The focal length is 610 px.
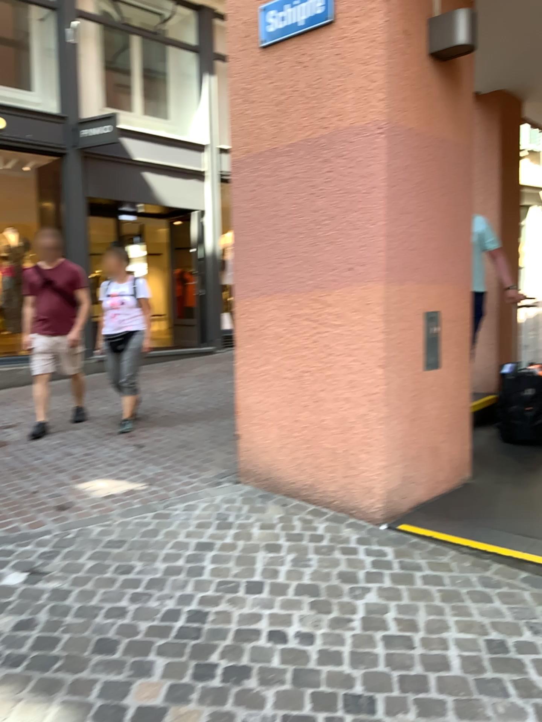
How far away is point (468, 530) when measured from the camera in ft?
9.23

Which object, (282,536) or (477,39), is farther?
(477,39)

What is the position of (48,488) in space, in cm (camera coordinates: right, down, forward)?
(-133, 77, 361)

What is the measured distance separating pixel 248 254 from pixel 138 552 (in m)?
1.62

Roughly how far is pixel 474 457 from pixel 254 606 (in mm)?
2150

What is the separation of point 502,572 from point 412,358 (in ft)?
3.57

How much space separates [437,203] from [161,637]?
2438mm

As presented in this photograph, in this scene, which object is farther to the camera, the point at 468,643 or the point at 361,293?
the point at 361,293

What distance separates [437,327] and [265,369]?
95 cm

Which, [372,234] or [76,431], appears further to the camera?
[76,431]

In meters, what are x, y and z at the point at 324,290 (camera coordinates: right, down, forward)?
(0.26, -0.34, 3.02)

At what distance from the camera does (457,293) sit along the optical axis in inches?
131

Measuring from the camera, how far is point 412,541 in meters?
2.74

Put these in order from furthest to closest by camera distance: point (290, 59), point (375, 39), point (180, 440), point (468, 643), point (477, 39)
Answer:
point (180, 440) → point (477, 39) → point (290, 59) → point (375, 39) → point (468, 643)

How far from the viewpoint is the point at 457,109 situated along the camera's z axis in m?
3.28

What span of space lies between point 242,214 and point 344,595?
6.52 ft

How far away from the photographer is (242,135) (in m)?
3.23

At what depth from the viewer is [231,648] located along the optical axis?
2033 millimetres

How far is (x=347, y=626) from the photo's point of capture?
2137 millimetres

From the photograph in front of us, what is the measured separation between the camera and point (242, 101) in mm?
3217

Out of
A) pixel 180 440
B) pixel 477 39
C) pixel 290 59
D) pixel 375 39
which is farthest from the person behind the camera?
pixel 180 440

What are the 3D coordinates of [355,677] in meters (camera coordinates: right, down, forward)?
(0.26, 0.99, 1.88)

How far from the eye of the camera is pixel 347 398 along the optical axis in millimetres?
2982
